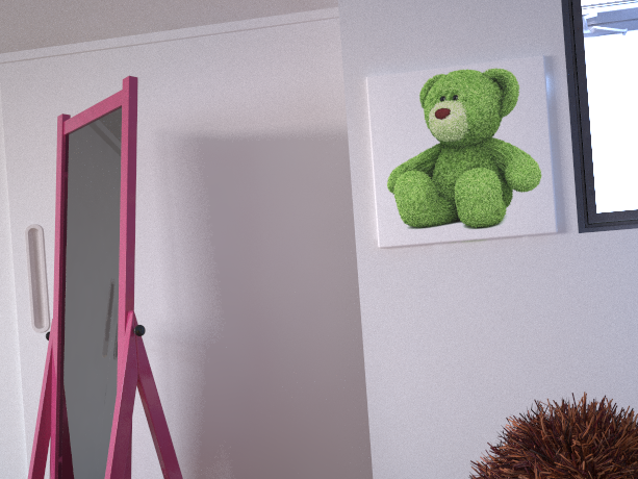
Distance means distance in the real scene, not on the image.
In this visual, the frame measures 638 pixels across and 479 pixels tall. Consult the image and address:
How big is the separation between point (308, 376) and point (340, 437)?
8.2 inches

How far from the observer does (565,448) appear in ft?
2.01

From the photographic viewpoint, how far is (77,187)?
2631 millimetres

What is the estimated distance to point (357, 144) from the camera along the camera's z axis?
95.2 inches

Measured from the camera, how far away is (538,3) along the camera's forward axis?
2343 millimetres

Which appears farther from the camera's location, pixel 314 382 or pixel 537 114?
pixel 314 382

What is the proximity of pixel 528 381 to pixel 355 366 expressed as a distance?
624 mm

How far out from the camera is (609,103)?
7.70 feet

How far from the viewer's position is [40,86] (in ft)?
9.93

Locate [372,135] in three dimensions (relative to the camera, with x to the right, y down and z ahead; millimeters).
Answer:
(137, -265, 2394)

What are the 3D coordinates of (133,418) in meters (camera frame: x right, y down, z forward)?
(-0.59, 0.56, 2.89)

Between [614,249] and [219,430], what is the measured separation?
4.30 ft

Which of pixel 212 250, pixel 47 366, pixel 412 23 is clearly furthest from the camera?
pixel 212 250

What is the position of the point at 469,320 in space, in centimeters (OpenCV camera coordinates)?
(38, 21, 233)

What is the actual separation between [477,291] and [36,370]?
4.89 feet

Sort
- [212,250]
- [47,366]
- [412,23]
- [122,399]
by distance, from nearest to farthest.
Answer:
[122,399] < [412,23] < [47,366] < [212,250]

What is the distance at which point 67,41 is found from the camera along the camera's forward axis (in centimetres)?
298

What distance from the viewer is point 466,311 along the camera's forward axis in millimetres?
2330

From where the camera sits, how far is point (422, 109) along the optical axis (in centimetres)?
237

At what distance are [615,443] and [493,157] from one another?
5.76 ft

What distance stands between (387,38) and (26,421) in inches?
65.7

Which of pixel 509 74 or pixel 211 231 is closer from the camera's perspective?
pixel 509 74
